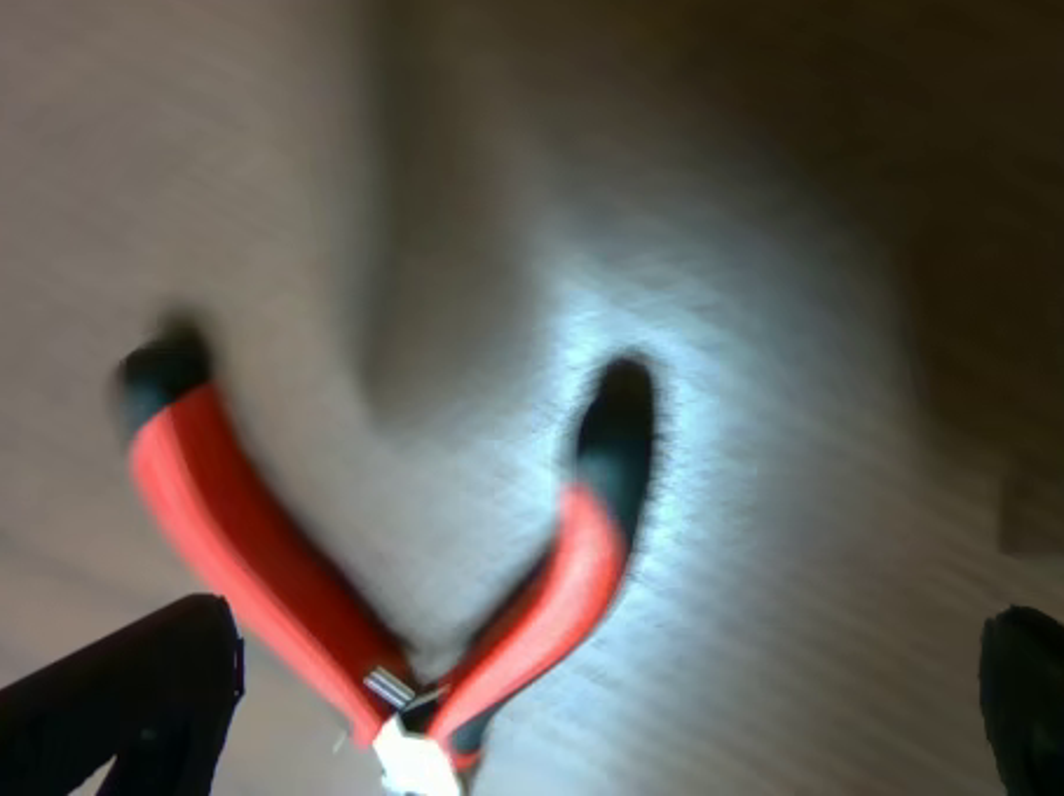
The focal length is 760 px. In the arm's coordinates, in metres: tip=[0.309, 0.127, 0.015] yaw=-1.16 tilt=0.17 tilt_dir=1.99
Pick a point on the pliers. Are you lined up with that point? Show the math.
Pliers: pixel (415, 717)
Where the gripper would land: (623, 562)
Error right in the image ~ -0.038 m
Error up in the image ~ -0.045 m
Image right, in the arm's axes = (cos(yaw), sin(yaw)) = (cos(-1.16), sin(-1.16)) = (0.399, -0.917)
Image up, in the arm's axes = (-sin(yaw), cos(yaw)) = (0.917, 0.399)
Move = error right * image right + error up * image up = -0.038 * (0.399, -0.917) + (-0.045) * (0.917, 0.399) = (-0.056, 0.017) m
Target = tip + move = (0.309, 0.127) + (-0.056, 0.017) = (0.253, 0.144) m
Distance to move = sqrt((-0.056)**2 + 0.017**2) = 0.059 m
Lined up (within 0.02 m)? 0.059 >= 0.02, so no
